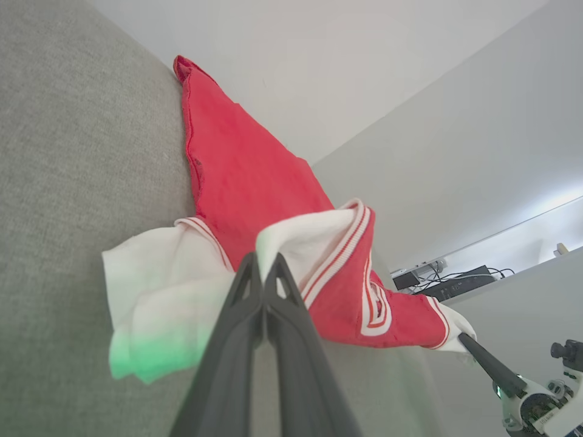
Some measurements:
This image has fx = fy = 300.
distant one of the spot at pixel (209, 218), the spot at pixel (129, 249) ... spot at pixel (209, 218)
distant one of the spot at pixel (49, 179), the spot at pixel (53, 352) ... spot at pixel (49, 179)
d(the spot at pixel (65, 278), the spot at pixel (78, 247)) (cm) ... 1.8
